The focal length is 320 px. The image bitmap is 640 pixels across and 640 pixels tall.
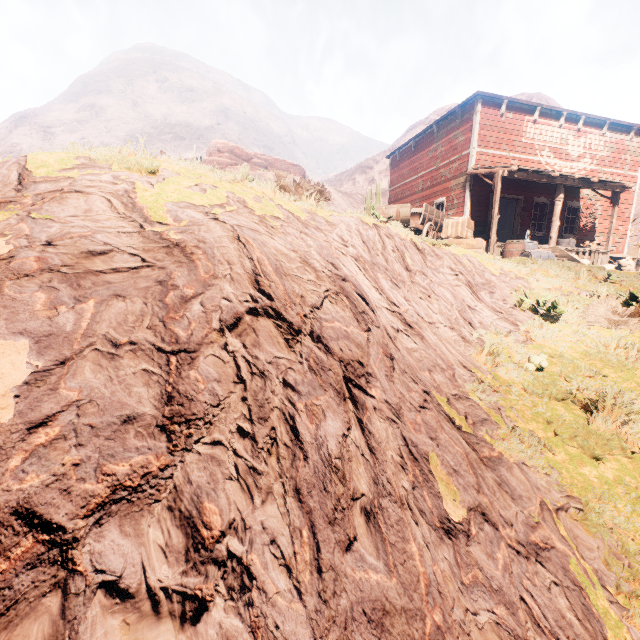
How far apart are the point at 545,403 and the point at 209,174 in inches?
215

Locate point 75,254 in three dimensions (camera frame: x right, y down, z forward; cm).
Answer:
(-159, -43, 208)

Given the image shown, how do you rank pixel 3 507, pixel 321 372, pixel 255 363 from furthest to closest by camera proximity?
pixel 321 372 → pixel 255 363 → pixel 3 507

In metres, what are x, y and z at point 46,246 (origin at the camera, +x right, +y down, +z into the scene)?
(-1.77, -0.48, 2.07)

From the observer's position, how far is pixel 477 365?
4535 millimetres

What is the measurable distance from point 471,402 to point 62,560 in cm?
344

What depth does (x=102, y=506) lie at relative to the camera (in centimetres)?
111

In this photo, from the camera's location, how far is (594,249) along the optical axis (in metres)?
13.8

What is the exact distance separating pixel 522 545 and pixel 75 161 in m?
5.36

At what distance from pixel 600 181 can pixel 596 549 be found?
55.1 feet

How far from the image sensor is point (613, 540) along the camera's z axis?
7.55ft

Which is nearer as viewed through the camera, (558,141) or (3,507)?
(3,507)

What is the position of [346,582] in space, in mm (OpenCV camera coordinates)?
(112, 1107, 1350)

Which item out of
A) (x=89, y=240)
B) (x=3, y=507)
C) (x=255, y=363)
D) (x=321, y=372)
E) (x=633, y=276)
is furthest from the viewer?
(x=633, y=276)

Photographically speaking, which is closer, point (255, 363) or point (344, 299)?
point (255, 363)

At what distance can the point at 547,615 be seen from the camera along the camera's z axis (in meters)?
1.84

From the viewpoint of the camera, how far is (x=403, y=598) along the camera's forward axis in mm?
1473

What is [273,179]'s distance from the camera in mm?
6391

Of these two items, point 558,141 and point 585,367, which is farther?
point 558,141

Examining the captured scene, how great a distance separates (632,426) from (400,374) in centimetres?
280

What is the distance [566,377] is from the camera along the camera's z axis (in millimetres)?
4582

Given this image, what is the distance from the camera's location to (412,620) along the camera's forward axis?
1.43 metres

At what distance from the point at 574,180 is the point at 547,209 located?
2.54 metres
